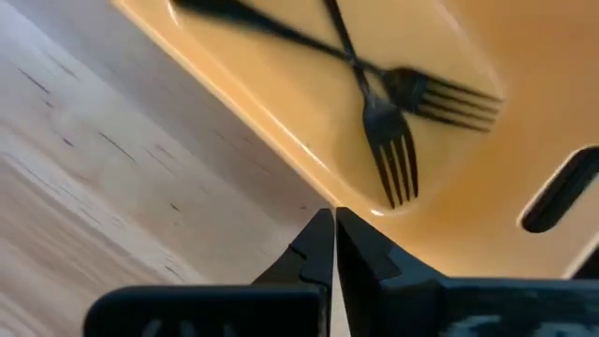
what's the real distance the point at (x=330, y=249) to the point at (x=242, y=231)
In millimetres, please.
99 millimetres.
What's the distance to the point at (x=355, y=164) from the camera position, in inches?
6.6 inches.
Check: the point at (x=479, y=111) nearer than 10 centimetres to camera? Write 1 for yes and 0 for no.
0
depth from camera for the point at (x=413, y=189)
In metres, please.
0.175 metres.
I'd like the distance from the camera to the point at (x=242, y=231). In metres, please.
0.162 metres.
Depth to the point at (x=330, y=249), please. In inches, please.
2.9 inches.
